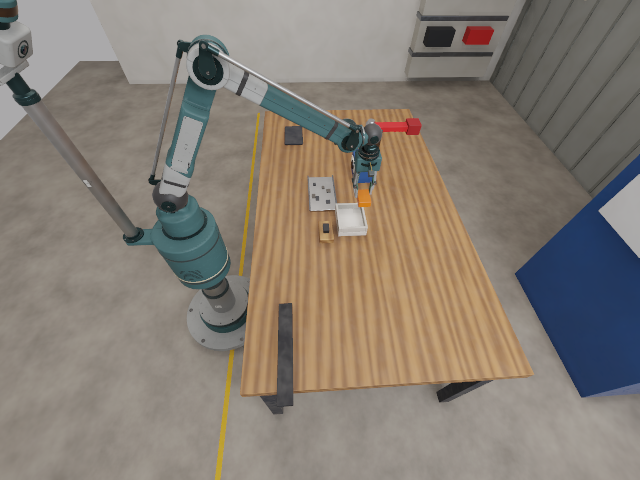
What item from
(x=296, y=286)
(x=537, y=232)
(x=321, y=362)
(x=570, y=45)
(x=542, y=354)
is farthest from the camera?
(x=570, y=45)

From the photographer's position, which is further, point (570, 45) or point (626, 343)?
point (570, 45)

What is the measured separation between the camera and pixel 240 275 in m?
2.328

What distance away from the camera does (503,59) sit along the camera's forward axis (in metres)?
4.118

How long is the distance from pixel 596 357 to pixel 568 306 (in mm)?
313

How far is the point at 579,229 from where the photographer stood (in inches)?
71.42

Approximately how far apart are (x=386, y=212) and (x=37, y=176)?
11.508 feet

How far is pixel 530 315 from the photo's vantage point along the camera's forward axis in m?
2.176

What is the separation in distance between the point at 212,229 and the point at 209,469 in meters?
1.308

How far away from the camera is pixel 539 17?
349.6 cm

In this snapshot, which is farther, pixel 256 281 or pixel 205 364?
pixel 205 364

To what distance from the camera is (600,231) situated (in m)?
1.686

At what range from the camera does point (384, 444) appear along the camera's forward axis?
1.682 m

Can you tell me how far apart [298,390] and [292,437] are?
31.80 inches

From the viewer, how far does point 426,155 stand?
79.24 inches

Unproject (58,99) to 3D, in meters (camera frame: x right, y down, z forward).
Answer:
(-3.437, -1.846, 3.891)

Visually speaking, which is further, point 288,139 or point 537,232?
point 537,232

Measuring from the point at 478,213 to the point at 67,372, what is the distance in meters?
3.407

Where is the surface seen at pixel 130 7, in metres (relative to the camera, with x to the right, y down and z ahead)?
(-2.243, -2.751, 3.504)

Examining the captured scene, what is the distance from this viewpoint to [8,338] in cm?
200.1

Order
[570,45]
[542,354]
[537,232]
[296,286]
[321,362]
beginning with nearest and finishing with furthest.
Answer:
[321,362]
[296,286]
[542,354]
[537,232]
[570,45]

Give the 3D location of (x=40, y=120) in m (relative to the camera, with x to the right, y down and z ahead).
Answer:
(-0.838, -0.358, 0.888)

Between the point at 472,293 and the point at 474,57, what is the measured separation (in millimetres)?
4003
